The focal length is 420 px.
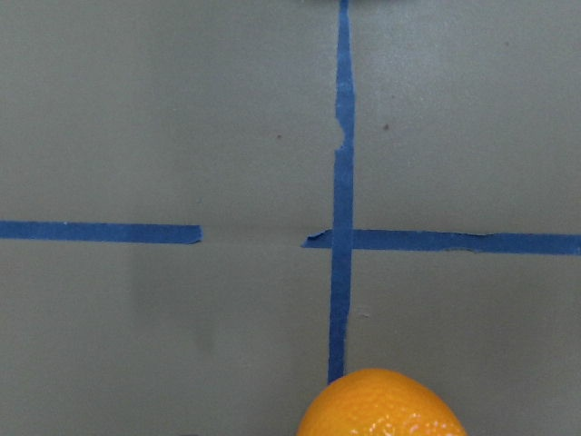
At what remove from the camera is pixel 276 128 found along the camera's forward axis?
219 millimetres

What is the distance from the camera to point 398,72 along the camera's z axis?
0.216 m

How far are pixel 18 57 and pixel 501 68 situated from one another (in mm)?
263

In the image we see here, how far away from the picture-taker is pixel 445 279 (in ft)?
0.672

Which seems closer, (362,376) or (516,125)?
(362,376)

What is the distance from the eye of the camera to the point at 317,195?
8.44 inches

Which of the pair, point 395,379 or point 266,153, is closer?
point 395,379

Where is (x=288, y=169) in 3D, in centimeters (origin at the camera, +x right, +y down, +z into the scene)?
(-0.2, -2.4, 21.7)

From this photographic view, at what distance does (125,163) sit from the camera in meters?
0.225

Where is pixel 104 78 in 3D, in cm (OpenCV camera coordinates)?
(-10.3, -7.6, 23.1)

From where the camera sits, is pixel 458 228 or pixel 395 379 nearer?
pixel 395 379

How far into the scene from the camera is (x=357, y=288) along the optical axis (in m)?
0.208

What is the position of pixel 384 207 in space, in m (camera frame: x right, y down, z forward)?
(0.047, -0.005, 0.211)

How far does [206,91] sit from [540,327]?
20.5 cm

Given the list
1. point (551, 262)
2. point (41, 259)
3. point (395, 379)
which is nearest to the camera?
point (395, 379)

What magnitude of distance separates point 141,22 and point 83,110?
0.058m

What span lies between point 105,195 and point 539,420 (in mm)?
242

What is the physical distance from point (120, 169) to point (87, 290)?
66mm

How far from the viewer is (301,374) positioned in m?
0.207

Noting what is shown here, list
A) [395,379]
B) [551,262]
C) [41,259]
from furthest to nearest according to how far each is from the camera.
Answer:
[41,259]
[551,262]
[395,379]

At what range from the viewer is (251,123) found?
0.221 m

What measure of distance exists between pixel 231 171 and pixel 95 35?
111 millimetres

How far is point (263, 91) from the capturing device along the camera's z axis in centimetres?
22.2
